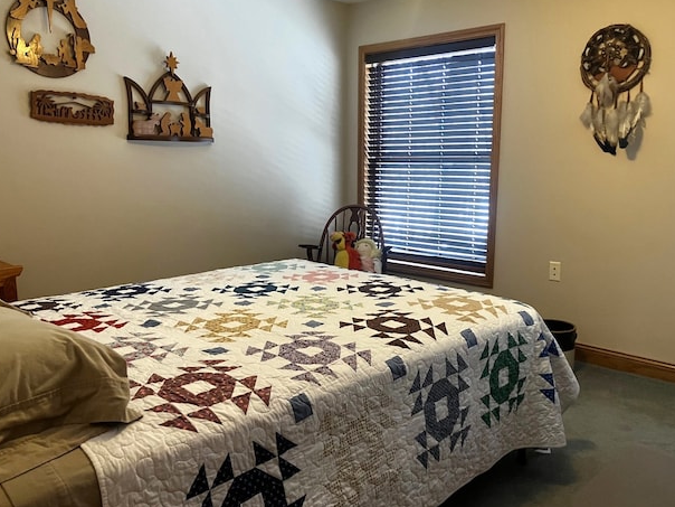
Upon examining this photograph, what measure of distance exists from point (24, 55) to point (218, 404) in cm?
224

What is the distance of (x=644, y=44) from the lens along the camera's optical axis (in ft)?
9.71

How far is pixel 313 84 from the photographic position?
4148mm

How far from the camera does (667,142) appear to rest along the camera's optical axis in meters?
2.97

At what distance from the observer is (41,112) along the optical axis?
2.85 m

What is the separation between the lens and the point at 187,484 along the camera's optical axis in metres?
1.20

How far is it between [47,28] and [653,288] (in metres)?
3.31

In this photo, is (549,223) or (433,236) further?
(433,236)

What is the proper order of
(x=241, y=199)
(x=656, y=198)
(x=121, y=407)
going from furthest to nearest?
(x=241, y=199)
(x=656, y=198)
(x=121, y=407)

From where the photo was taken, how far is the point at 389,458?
5.30 feet

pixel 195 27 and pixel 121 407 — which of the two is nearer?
pixel 121 407

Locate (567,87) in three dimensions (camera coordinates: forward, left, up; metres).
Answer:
(3.28, -1.28, 0.92)

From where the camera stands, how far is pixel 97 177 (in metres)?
3.10

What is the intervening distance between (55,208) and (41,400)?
6.75 feet

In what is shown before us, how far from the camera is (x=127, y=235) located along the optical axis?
10.7ft

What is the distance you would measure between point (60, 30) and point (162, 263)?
4.31 feet

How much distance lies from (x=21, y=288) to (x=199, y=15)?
1.80 meters

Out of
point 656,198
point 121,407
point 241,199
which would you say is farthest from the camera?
point 241,199

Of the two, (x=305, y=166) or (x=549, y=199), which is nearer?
(x=549, y=199)

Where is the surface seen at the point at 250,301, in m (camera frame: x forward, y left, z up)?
(2.24, 0.33, -0.18)

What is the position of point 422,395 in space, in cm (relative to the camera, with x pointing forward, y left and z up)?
(172, -25, -41)

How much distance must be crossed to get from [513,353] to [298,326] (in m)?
0.75

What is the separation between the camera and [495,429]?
200cm
